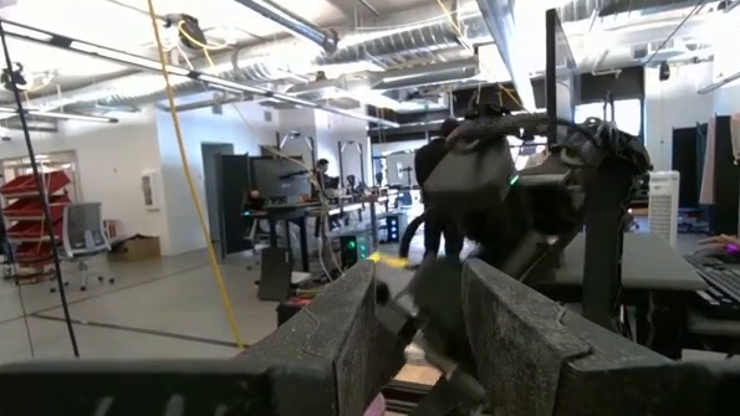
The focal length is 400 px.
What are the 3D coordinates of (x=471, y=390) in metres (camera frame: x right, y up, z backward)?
(0.068, -0.122, -0.263)

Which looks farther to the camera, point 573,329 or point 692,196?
point 692,196

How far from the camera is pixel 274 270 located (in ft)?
12.74

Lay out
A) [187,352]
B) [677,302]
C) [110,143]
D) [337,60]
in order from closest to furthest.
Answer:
[677,302] < [187,352] < [337,60] < [110,143]

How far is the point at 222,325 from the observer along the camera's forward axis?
3.32 metres

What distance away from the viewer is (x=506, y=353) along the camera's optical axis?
7.5cm

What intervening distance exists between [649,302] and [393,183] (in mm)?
4549

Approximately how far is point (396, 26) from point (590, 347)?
4.42 m

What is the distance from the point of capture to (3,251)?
220.2cm

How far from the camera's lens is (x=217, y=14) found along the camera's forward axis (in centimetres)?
412.6

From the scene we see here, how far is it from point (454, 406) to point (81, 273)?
5.83m

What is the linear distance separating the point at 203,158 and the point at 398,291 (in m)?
5.86

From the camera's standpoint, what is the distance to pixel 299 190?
4400mm

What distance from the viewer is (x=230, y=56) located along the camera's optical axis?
4.80 meters

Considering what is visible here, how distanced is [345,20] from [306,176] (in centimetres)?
167.8

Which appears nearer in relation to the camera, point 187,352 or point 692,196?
point 187,352

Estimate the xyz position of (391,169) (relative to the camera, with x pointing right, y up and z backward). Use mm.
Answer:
(279, 502, -5272)

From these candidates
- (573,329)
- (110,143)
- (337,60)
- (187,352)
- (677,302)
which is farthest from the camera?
(110,143)

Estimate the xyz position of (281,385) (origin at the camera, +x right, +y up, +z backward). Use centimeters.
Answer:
(-0.9, -1.8, -4.1)

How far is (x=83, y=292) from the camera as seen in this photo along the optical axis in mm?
4546

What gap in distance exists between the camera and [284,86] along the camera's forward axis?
5380 millimetres

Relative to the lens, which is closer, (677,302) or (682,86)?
(677,302)

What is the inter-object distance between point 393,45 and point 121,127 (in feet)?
13.12
